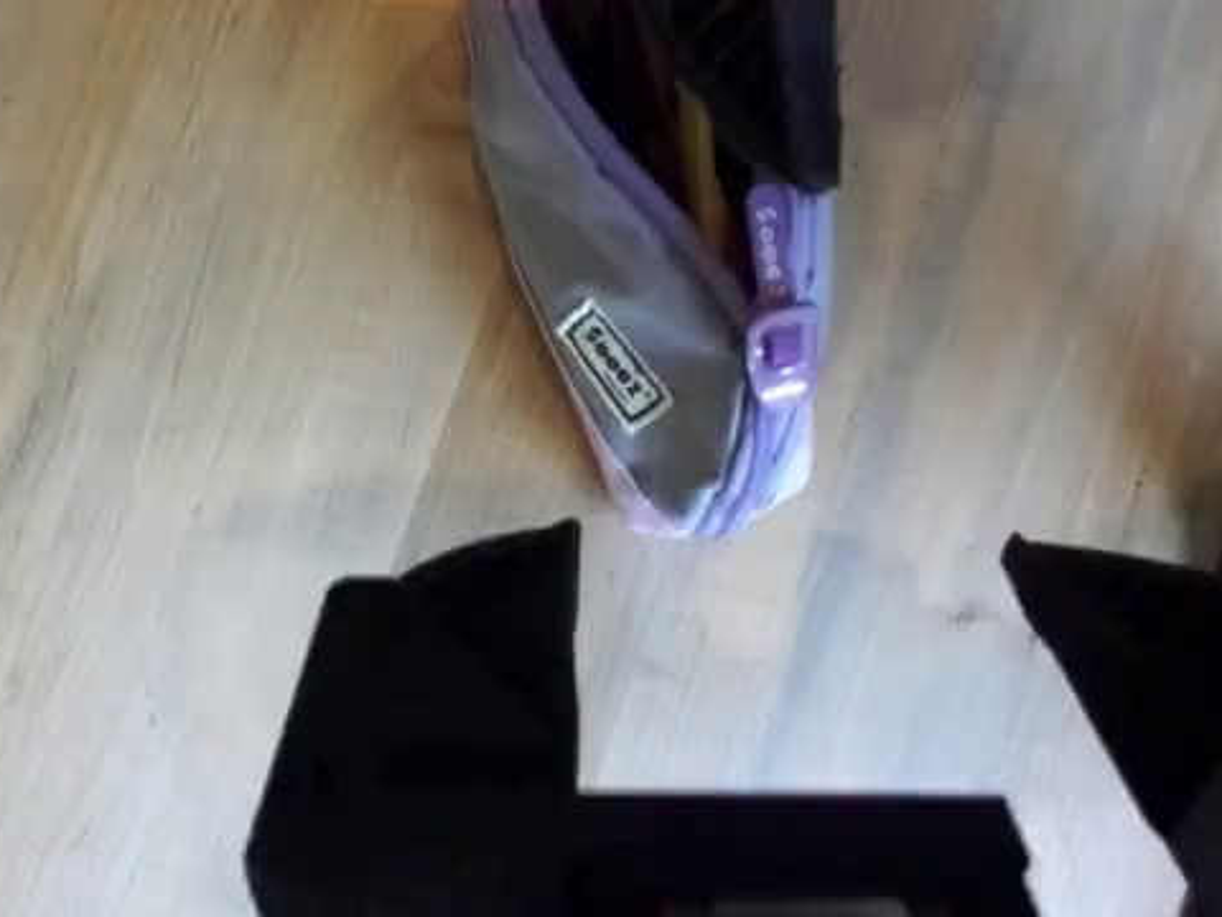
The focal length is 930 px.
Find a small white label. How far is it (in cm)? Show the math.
Location: (630, 385)
Edge pixels: (575, 312), (653, 419)
Size in the image = sqrt((653 - 575)^2 + (419 - 312)^2) = 132 px
True size: about 3.9 cm
Depth = focal length * true size / size in the image = 930 * 3.9 / 132 = 27.5 cm
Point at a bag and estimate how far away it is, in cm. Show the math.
Location: (681, 317)
Edge pixels: (515, 268), (828, 268)
Size in the image = 828 - 515 = 313 px
True size: about 9.3 cm
Depth = focal length * true size / size in the image = 930 * 9.3 / 313 = 27.6 cm
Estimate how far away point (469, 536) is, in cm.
32.4
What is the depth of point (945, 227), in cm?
34.1
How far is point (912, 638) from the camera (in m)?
0.335
